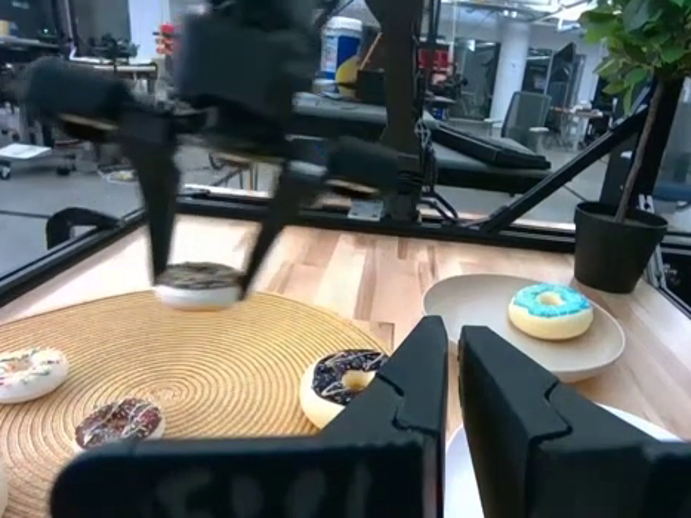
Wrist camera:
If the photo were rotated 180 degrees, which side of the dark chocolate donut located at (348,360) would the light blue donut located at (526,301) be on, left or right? left
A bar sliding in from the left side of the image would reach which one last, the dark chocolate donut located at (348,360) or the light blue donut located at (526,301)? the light blue donut
